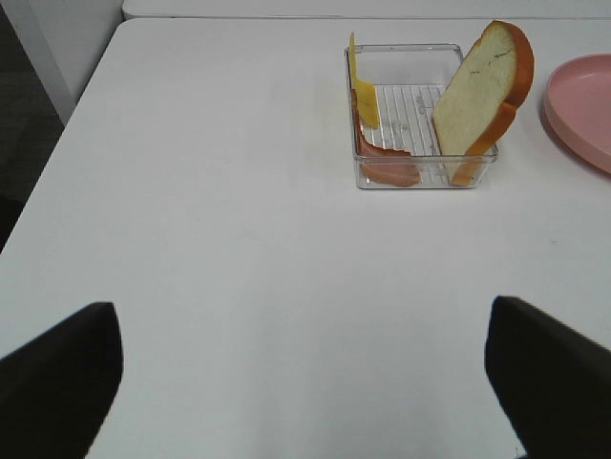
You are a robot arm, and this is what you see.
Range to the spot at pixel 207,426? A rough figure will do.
33 centimetres
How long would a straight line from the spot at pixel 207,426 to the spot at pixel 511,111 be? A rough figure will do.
35 centimetres
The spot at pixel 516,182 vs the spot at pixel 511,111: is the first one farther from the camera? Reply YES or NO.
YES
